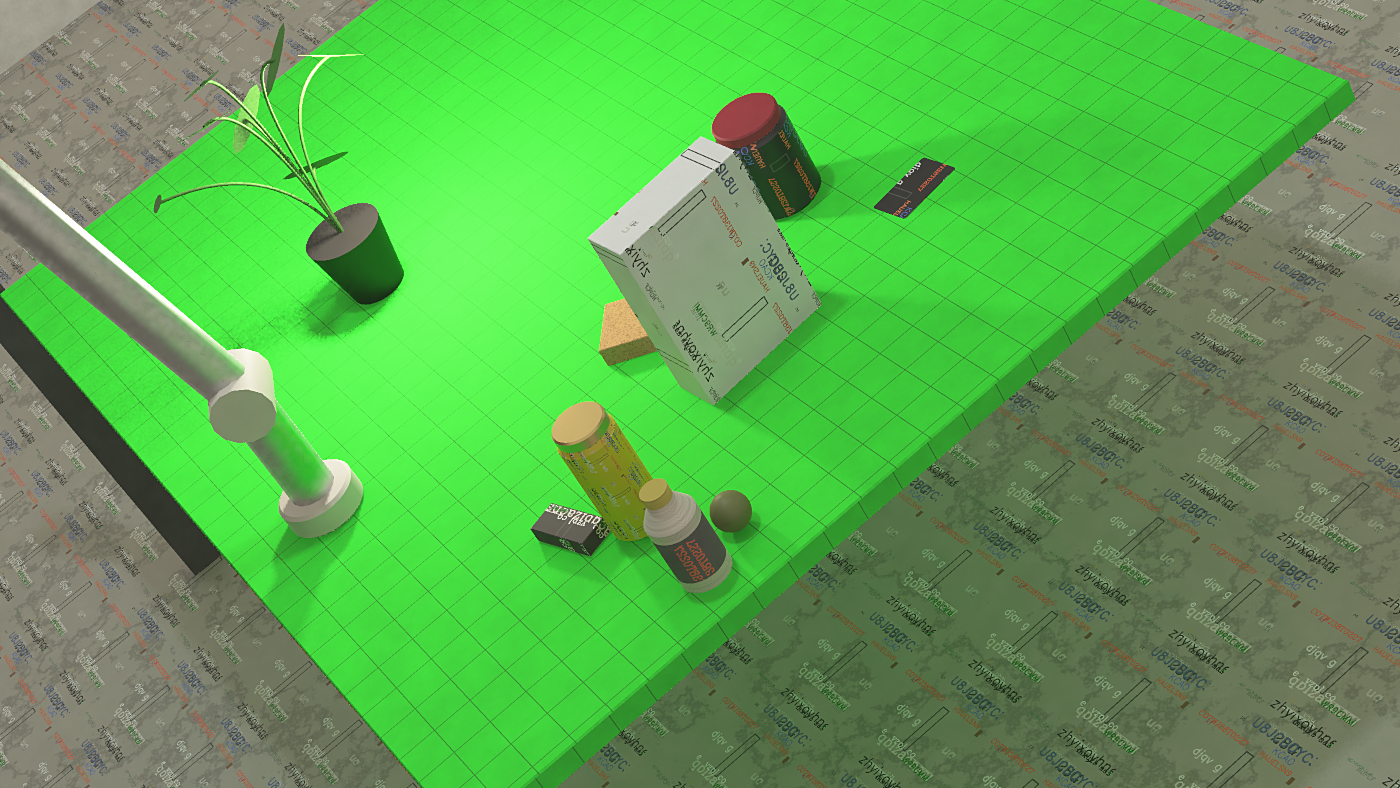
Quick one: is the bottle under 0.026 m wide?
[A] No
[B] Yes
Answer:
[A]
Next: overall length of the jar at [603, 466].
[A] 0.27 m
[B] 0.98 m
[C] 0.14 m
[D] 0.51 m
Answer:
[C]
Grasp planning: width of the jar at [603, 466]?
[A] 0.03 m
[B] 0.14 m
[C] 0.01 m
[D] 0.06 m
Answer:
[D]
I'd like the distance from the camera to the bottle.
[A] 2.55 m
[B] 1.26 m
[C] 0.62 m
Answer:
[A]
Can you estimate how far the card at [914, 188] is from the box at [570, 529]?
[A] 0.55 m
[B] 1.41 m
[C] 0.35 m
[D] 0.88 m
Answer:
[A]
